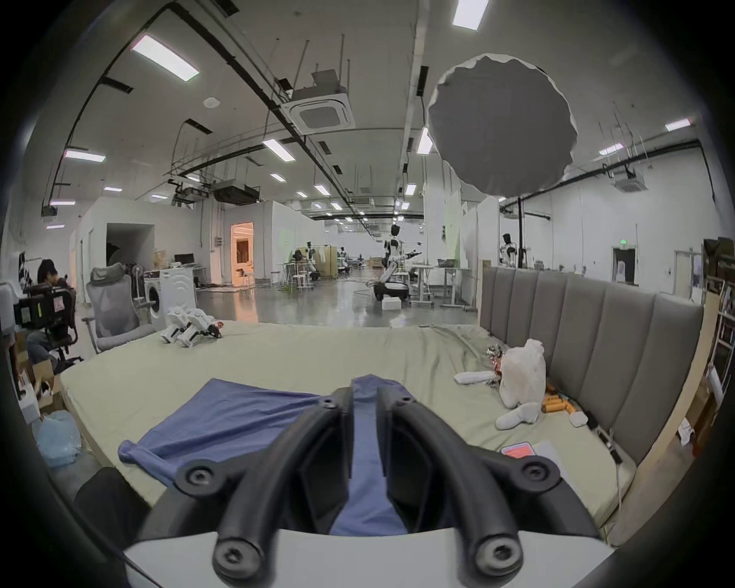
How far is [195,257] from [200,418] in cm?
833.8

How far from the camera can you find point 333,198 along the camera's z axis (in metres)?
7.66

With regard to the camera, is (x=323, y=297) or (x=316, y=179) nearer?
(x=323, y=297)

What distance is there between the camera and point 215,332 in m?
0.96

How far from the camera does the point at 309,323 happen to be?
3.06m

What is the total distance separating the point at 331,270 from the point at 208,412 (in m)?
7.17

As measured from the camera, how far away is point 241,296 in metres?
5.00

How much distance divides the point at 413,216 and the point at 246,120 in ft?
20.32

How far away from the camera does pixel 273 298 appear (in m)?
4.89

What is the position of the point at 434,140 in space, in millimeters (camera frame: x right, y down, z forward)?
(378, -877, 1004)

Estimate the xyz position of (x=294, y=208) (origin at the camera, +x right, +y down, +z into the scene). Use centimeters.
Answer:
(-283.6, -336.4, 774.6)

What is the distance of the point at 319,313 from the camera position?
357.7cm

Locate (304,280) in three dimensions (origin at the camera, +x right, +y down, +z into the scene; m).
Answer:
(-1.743, -0.380, 5.819)

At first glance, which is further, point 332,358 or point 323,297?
point 323,297

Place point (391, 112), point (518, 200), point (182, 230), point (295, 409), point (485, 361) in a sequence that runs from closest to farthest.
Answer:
point (295, 409) → point (485, 361) → point (518, 200) → point (391, 112) → point (182, 230)

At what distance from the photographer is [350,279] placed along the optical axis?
23.857ft

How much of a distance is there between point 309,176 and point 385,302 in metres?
6.32

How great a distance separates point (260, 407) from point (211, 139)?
8.30 metres

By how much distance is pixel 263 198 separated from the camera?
723.8 centimetres

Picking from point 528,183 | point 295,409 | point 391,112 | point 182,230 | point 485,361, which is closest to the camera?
point 295,409

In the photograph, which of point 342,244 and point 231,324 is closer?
point 231,324

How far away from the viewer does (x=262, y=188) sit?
7.04m

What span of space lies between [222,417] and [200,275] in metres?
8.02
